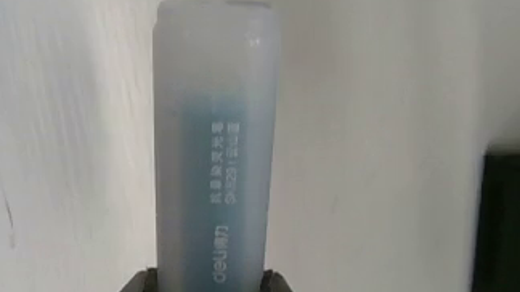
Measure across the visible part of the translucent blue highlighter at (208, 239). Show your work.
Real span ≈ 2.2 cm
Edges: (158, 239), (264, 239)
Span in the image = 264 - 158 = 106 px
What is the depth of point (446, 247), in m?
0.34
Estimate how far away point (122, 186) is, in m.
0.29
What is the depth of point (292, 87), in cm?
29.5
